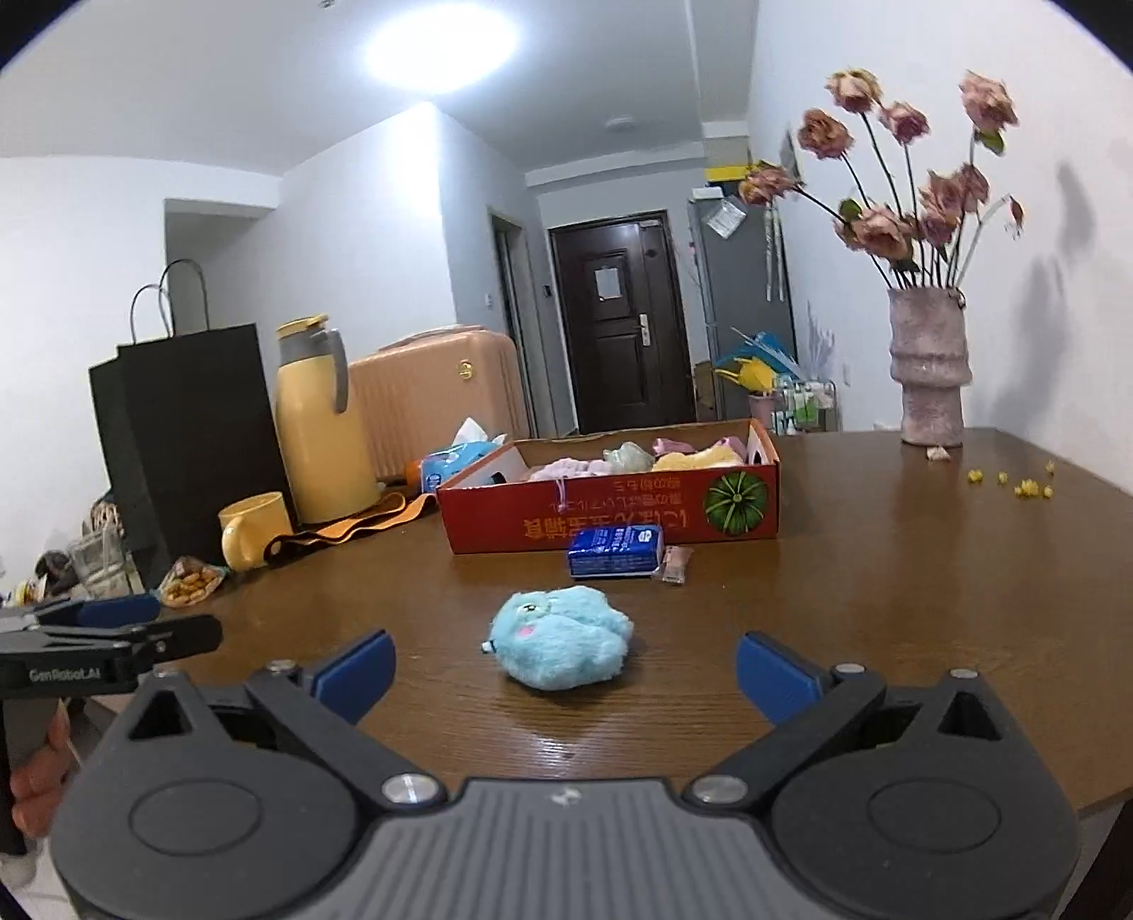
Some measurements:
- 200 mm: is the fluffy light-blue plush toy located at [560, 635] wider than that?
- no
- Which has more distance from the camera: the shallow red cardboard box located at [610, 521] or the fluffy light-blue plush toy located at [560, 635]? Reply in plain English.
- Ranking the fluffy light-blue plush toy located at [560, 635] and the shallow red cardboard box located at [610, 521] by depth, the farther comes out as the shallow red cardboard box.
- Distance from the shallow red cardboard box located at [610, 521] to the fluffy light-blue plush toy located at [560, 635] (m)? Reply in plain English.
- The Euclidean distance from the fluffy light-blue plush toy located at [560, 635] to the shallow red cardboard box located at [610, 521] measures 0.202 m.
